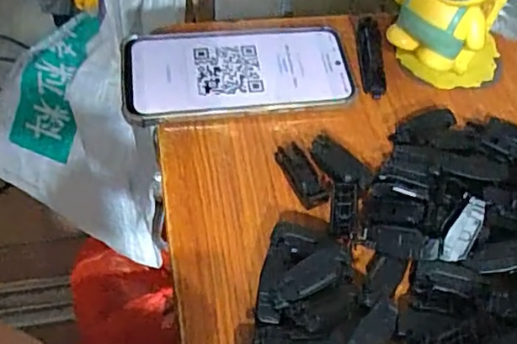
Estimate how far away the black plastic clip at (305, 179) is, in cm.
37.3
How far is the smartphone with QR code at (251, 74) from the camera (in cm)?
41.8
